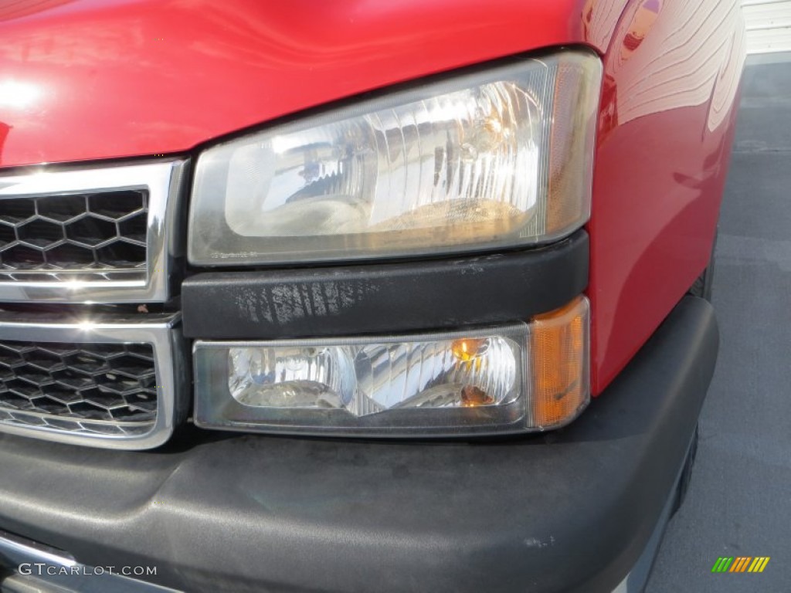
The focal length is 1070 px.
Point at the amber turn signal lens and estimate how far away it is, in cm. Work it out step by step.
Position in the image: (560, 363)
Endpoints: (554, 425), (569, 303)
Span in the image = √((569 - 554)² + (425 - 303)²) = 123 px
Real span ≈ 12.8 cm
Depth = focal length · real span / span in the image = 1070 · 12.8 / 123 = 111.3 cm
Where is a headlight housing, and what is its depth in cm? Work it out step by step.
Position in the image: (409, 170)
Endpoints: (191, 221), (593, 129)
Span in the image = √((593 - 191)² + (221 - 129)²) = 412 px
Real span ≈ 42.1 cm
Depth = focal length · real span / span in the image = 1070 · 42.1 / 412 = 109.3 cm
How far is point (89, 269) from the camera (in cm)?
121.2
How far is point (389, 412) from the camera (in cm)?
114.5
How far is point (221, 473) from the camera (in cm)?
116.5
